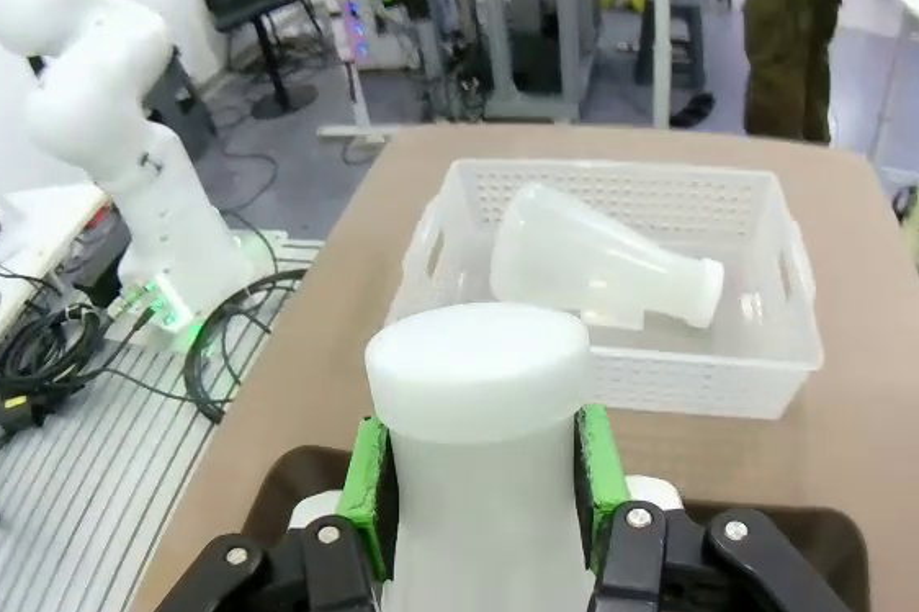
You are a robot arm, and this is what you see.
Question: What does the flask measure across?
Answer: 8cm

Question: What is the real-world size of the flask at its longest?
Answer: 17cm

